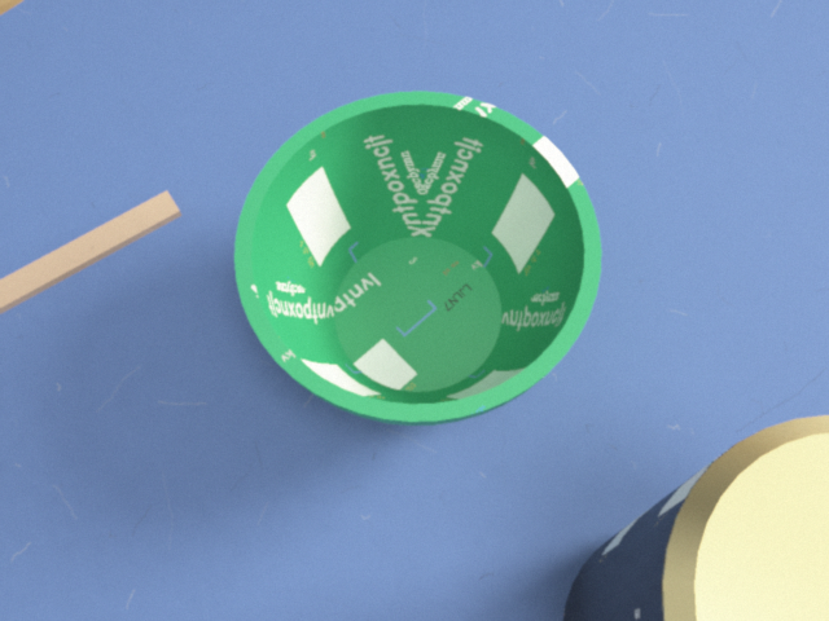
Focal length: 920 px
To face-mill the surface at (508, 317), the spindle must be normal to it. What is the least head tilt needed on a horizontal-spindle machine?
~29 degrees
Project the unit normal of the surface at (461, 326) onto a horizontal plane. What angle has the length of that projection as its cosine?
~90 degrees
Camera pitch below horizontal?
~68 degrees
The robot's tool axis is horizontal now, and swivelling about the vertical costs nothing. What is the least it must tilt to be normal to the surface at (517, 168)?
~15 degrees
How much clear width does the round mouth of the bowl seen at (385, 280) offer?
~9.0 cm
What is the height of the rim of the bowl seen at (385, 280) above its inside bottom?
~4.9 cm
